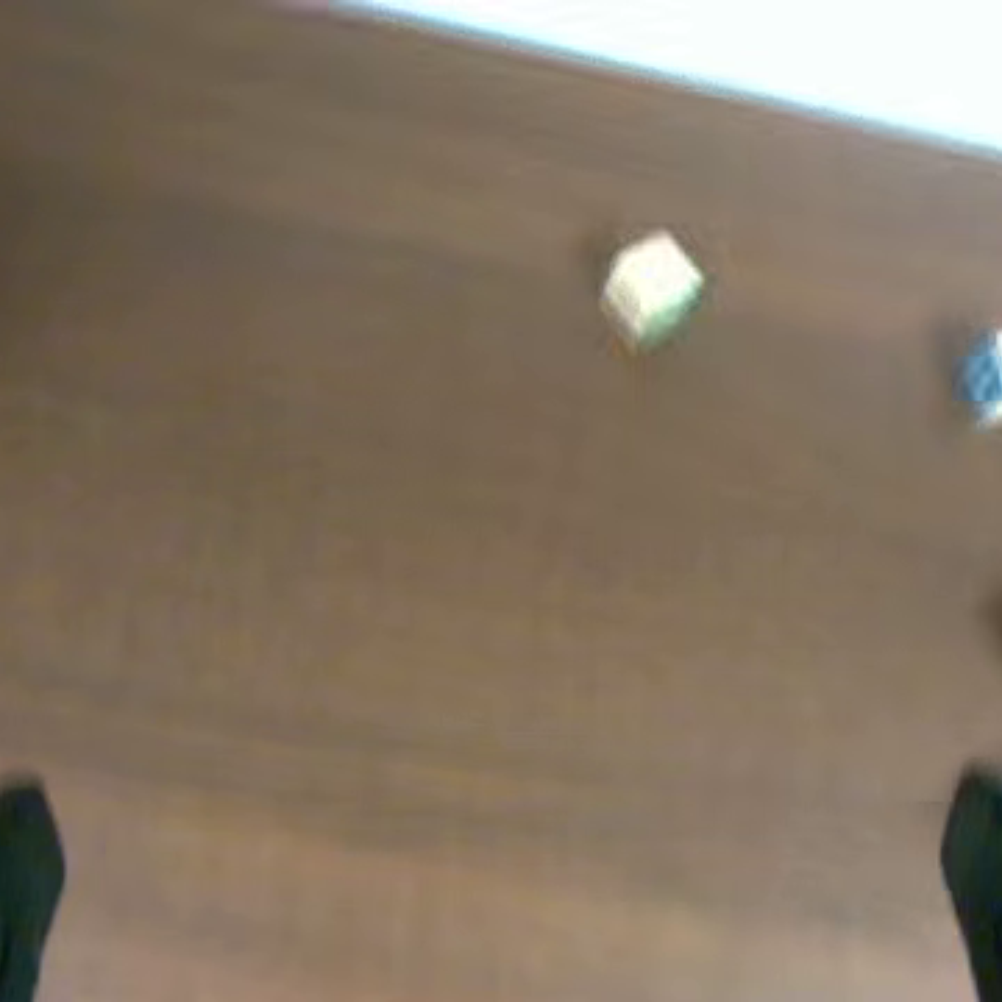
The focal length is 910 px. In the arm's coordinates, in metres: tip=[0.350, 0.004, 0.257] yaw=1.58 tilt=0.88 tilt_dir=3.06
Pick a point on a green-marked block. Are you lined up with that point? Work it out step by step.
Green-marked block: pixel (652, 285)
Where the gripper would land, going straight down: (428, 881)
Gap right in the image ≈ 0.090 m
Gap up in the image ≈ 0.251 m
Image right, in the arm's axes = (cos(yaw), sin(yaw)) = (cos(1.58), sin(1.58)) = (-0.009, 1.000)
Image up, in the arm's axes = (-sin(yaw), cos(yaw)) = (-1.000, -0.009)
Move = gap right × image right + gap up × image up = 0.090 × (-0.009, 1.000) + 0.251 × (-1.000, -0.009) = (-0.252, 0.088) m
Target = tip + move = (0.350, 0.004) + (-0.252, 0.088) = (0.098, 0.092) m
Length of the move = √((-0.252)² + 0.088²) = 0.267 m
Lined up (within 0.02 m)? 0.267 ≥ 0.02, so no
